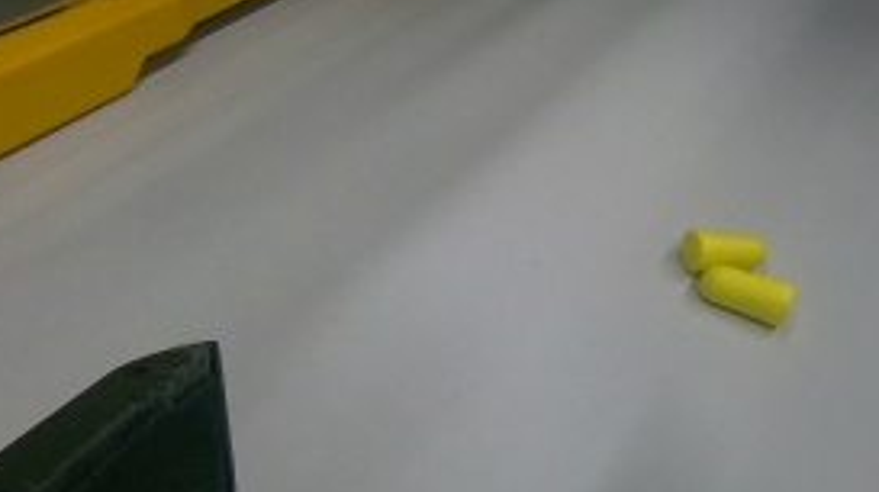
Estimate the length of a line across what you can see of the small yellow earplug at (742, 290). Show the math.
Real size ≈ 2.5 cm
Endpoints: (702, 274), (789, 308)
Size in pixels = √((789 - 702)² + (308 - 274)²) = 93 px
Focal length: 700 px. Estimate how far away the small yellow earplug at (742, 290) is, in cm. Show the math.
Depth = focal length × real size / size in pixels = 700 × 2.5 / 93 = 18.8 cm
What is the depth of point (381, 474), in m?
0.157
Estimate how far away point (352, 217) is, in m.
0.206
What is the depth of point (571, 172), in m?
0.233
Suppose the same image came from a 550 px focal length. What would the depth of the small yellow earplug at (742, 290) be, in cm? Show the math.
Depth = focal length × real size / size in pixels = 550 × 2.5 / 93 = 14.8 cm
